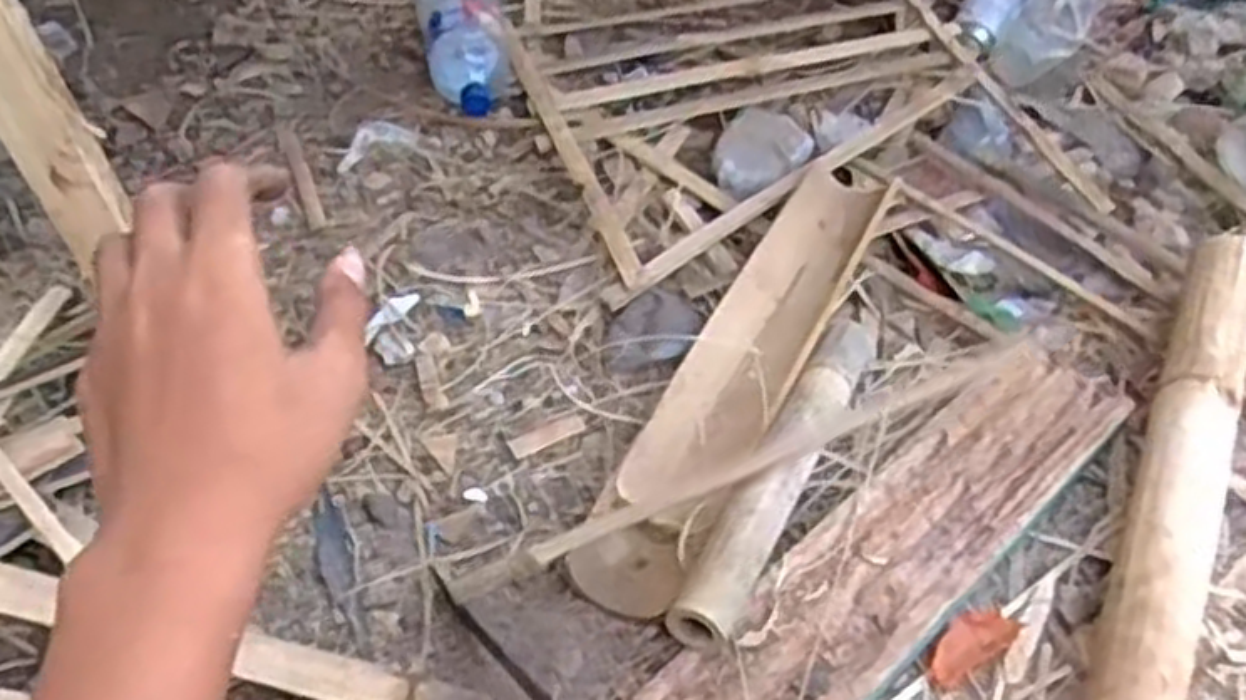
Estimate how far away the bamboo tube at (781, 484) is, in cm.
90.3
